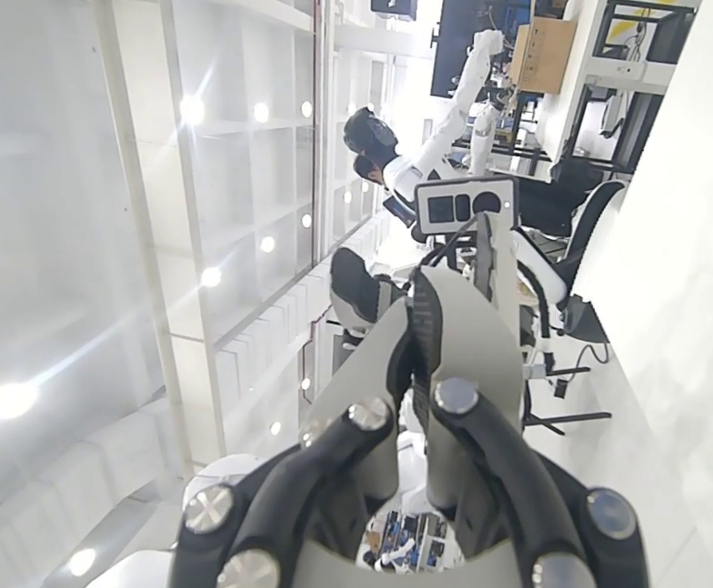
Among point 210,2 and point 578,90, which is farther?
point 210,2

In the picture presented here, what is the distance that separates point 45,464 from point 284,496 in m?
5.191

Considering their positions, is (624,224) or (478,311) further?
(624,224)

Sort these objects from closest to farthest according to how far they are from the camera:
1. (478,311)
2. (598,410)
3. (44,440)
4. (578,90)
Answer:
(478,311) → (578,90) → (598,410) → (44,440)

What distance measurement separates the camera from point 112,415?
461.2 cm

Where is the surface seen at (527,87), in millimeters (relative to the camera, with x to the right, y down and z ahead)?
(616, -723, 1374)

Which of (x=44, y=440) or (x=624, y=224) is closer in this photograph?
(x=624, y=224)

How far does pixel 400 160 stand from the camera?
171.6cm

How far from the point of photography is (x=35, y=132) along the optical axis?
3.688 meters

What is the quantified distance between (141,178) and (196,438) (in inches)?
113.84

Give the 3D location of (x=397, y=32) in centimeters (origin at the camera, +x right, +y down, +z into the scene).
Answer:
(57.1, -314.1, 497.5)

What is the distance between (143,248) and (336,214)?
106.82 inches

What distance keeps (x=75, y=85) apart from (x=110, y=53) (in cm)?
40.2

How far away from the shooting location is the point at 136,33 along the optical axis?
3817 millimetres

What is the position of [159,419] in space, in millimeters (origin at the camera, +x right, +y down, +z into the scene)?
(-2086, 1391, 4858)

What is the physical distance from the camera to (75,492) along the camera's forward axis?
4214mm

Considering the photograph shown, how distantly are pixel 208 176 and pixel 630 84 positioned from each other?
4249mm

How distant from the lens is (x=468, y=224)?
0.820ft

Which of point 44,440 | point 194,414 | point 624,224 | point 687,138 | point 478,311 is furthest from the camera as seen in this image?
point 194,414

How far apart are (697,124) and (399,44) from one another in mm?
5510

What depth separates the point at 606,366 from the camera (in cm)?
197.2

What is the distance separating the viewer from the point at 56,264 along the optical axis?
12.946ft

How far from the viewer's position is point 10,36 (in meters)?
3.466
